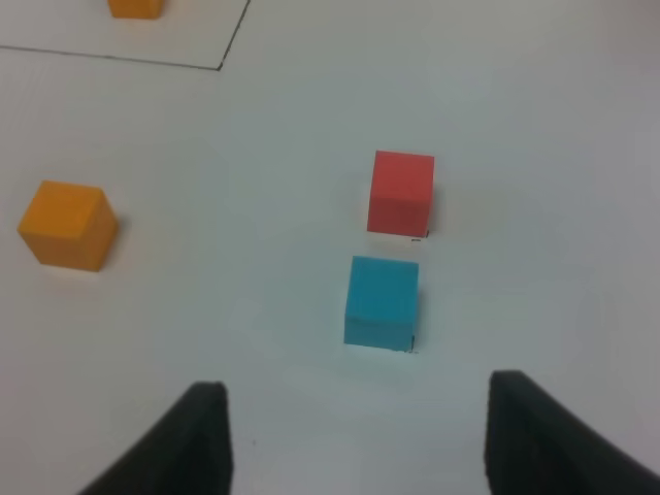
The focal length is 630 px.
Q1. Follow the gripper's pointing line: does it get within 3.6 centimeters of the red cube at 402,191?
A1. Nope.

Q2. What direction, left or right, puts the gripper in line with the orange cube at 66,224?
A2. Should be left.

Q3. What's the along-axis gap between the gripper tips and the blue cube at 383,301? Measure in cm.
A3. Estimated 22.8 centimeters.

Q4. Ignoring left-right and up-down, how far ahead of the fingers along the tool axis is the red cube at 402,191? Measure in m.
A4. It's 0.293 meters.

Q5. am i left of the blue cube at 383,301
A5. Yep.

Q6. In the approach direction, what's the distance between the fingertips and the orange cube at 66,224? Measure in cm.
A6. 27.5 centimeters forward.

